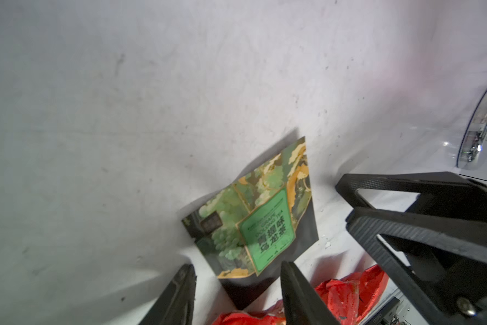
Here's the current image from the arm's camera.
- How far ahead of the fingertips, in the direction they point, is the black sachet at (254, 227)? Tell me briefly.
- 18 millimeters in the pointing direction.
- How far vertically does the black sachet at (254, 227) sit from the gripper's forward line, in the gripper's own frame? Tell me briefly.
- 9 millimeters up in the wrist view.
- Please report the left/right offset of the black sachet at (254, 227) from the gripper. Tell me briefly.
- Best guess: 13 millimeters to the right.
